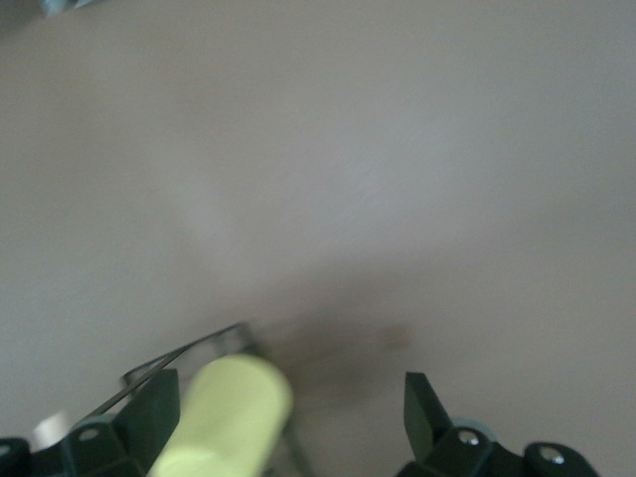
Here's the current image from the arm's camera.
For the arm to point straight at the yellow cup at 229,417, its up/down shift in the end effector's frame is 5.6 centimetres down.
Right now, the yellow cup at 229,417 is 9.5 centimetres from the gripper tips.
